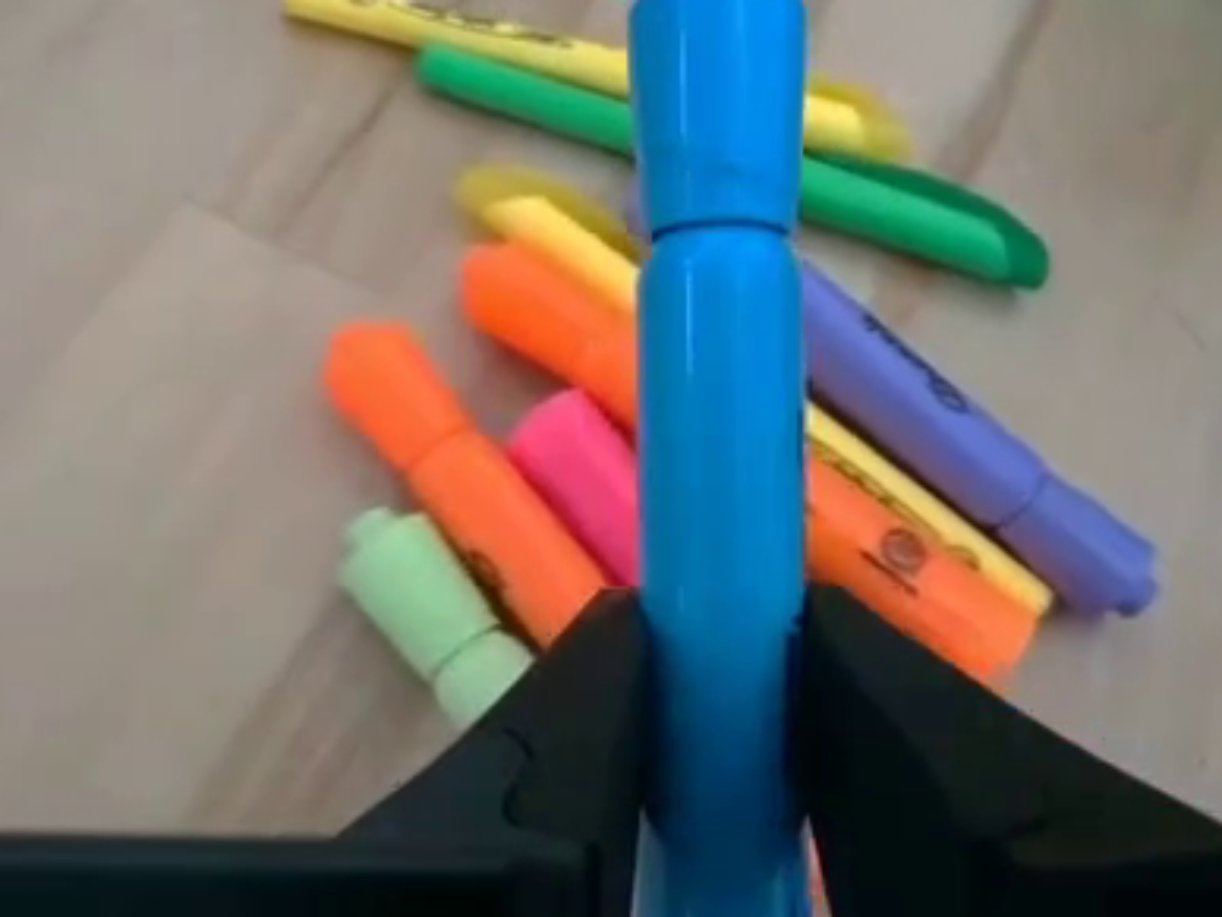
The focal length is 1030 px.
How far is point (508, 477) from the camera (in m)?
0.181
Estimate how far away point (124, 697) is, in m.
0.174
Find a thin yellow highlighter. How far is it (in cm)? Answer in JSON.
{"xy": [848, 121], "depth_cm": 21.0}
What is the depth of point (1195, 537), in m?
0.203
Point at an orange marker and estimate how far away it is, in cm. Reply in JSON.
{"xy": [388, 389], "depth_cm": 18.5}
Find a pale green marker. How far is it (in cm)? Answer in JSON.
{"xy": [401, 575], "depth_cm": 17.5}
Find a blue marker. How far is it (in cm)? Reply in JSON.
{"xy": [716, 26], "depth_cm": 10.0}
